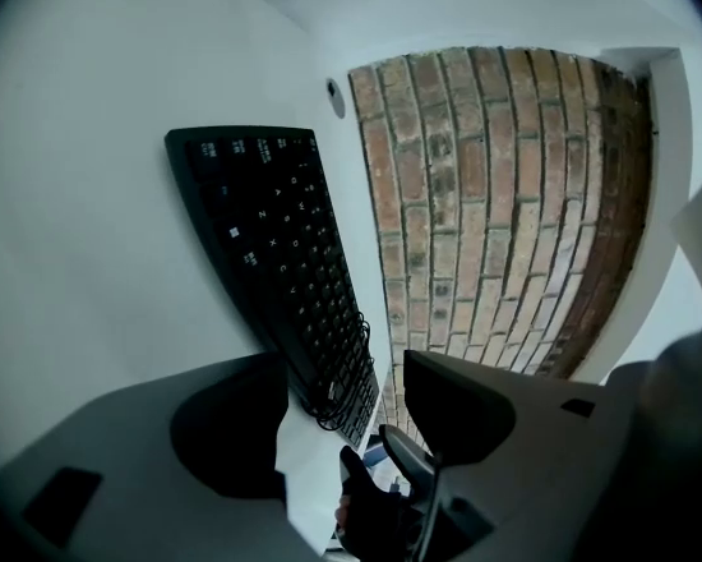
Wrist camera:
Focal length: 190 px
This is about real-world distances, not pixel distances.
<question>So how far is the spot at pixel (522, 179) from the spot at pixel (508, 288)?</question>
<answer>306mm</answer>
<question>How far back from the lens is the spot at pixel (516, 197)?</question>
<answer>348mm</answer>
<question>So how far away from us is the spot at pixel (397, 201) in this picture?</question>
<answer>451mm</answer>
<question>What distance separates the spot at pixel (397, 201) from the spot at pixel (508, 210)?</question>
<answer>280mm</answer>
<question>State how much farther from the camera the spot at pixel (508, 288) is than the spot at pixel (406, 100).</question>
<answer>160mm</answer>
<question>Roughly how far is the spot at pixel (516, 197) from the spot at pixel (406, 100) in the actual scene?</question>
<answer>344mm</answer>
<question>So is the spot at pixel (508, 210) further from the camera than 800mm, would you say?</question>
<answer>nope</answer>
<question>In this picture, how far from the camera is the spot at pixel (369, 208)?</question>
<answer>461mm</answer>
